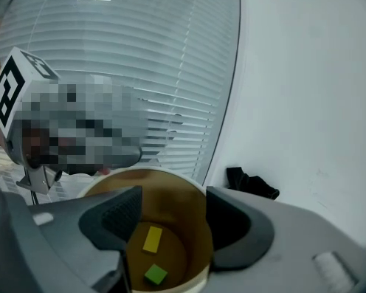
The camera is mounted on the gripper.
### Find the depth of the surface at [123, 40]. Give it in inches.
Maybe 6.0in.

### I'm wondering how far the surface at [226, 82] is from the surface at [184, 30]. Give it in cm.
Approximately 19.3cm.

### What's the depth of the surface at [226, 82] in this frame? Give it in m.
0.300m or so.

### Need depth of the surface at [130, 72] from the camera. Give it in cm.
I'd say 19.3cm.

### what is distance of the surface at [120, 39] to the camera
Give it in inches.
That's 5.9in.

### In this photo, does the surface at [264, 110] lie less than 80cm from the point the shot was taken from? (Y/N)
Y.

